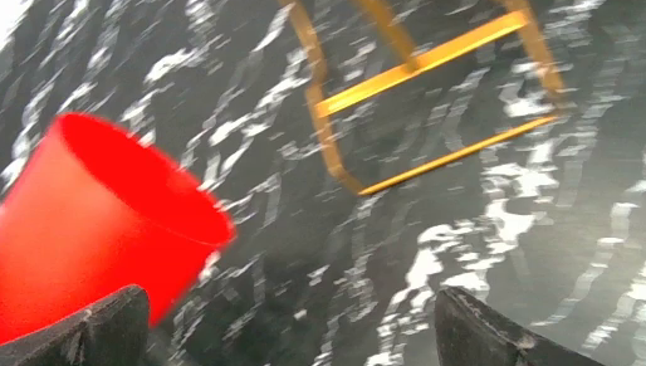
**Question:** Depth check: which is nearer the camera, pixel (260,289) or pixel (458,252)?
a. pixel (260,289)
b. pixel (458,252)
**Answer:** b

**Question:** What distance is pixel (321,310) from the camera at?
a. 42.2 cm
b. 167.3 cm
c. 84.0 cm
d. 332.9 cm
**Answer:** a

**Question:** What's the depth to pixel (254,55)?
a. 11.4 cm
b. 23.9 cm
c. 49.8 cm
**Answer:** c

**Question:** camera to pixel (357,89) distance pls
a. 91.4 cm
b. 21.6 cm
c. 44.5 cm
**Answer:** c

**Question:** I'm checking: pixel (352,263) further than 53 cm from the camera?
a. No
b. Yes
**Answer:** a

**Question:** what is distance of pixel (342,200) to the camera
a. 74.9 cm
b. 129.5 cm
c. 43.4 cm
**Answer:** c

